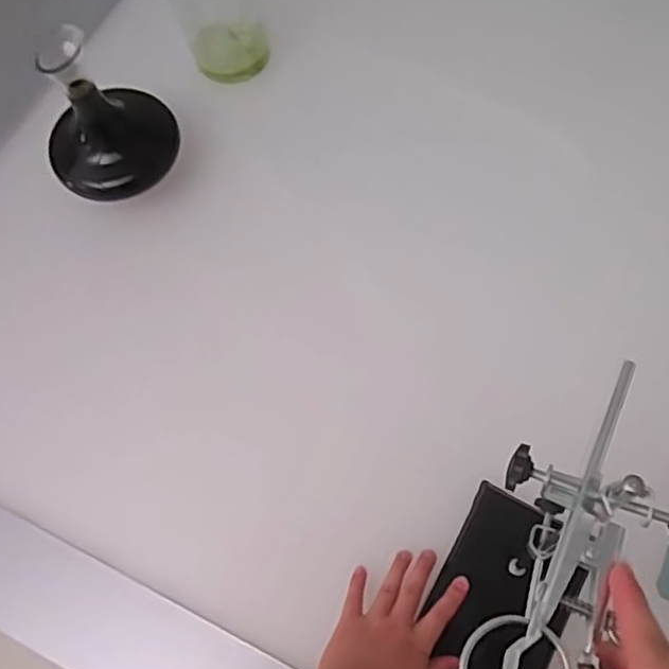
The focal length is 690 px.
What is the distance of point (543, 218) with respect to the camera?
0.968m

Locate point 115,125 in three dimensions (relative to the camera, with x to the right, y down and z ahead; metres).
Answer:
(-0.237, -0.226, 0.789)

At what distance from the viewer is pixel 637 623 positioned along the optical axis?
276 mm

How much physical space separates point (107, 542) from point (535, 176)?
0.731 m

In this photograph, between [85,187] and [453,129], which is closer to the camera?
[85,187]

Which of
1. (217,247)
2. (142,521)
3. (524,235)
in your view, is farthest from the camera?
(524,235)

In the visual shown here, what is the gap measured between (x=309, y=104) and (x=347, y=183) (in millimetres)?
116

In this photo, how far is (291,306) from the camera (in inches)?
35.00

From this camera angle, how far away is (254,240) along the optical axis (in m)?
0.880

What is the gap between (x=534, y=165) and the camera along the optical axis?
0.973m

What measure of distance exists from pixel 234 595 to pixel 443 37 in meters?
0.806

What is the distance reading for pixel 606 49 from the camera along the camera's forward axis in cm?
96.7

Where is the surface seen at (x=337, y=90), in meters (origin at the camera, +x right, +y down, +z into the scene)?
(0.006, -0.330, 0.961)

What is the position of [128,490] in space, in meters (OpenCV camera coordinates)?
(-0.227, 0.174, 0.773)

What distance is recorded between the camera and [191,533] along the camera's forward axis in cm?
80.3

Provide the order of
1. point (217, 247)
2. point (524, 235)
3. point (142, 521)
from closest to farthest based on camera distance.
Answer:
point (142, 521), point (217, 247), point (524, 235)

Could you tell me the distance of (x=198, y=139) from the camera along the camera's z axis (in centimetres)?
86.0

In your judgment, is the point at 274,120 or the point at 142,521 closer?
the point at 142,521

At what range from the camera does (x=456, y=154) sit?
97.7cm

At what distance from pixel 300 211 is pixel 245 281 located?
0.405ft

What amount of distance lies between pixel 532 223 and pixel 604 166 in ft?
0.410

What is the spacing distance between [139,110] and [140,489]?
0.428 m
